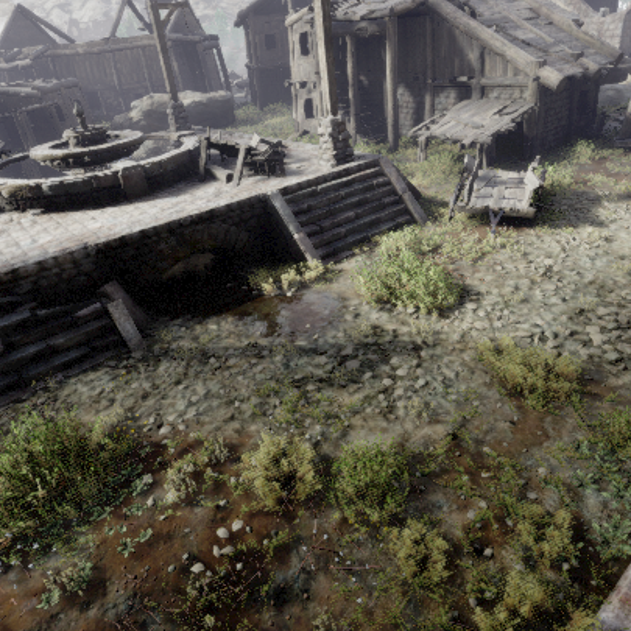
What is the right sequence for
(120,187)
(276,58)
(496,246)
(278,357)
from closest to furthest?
(278,357), (496,246), (120,187), (276,58)

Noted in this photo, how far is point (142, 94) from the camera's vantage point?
124ft

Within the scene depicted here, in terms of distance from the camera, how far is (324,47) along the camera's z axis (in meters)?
12.3

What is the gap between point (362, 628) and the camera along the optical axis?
498cm

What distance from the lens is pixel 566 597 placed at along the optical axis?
473cm

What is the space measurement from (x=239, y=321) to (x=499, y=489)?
5.79 m

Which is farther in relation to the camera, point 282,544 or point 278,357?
point 278,357

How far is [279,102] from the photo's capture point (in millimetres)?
36629

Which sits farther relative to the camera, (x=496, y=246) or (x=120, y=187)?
(x=120, y=187)

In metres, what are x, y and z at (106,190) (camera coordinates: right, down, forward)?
(-5.16, -3.12, 12.44)

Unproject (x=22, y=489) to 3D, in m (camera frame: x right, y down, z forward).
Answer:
(-3.56, 2.11, 6.25)

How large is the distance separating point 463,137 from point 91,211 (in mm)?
12016

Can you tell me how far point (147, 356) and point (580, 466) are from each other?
277 inches

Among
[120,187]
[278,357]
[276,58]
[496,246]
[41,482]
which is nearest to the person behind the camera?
[41,482]

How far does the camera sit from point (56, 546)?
19.1 feet

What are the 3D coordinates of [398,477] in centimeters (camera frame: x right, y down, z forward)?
(99, 190, 593)

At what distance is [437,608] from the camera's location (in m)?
4.96

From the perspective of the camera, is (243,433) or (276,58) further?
(276,58)

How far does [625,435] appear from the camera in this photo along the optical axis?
240 inches

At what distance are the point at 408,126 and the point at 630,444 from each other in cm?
1933

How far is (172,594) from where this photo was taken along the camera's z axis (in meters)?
5.42

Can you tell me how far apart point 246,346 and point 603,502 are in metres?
5.84

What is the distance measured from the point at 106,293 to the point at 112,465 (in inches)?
158
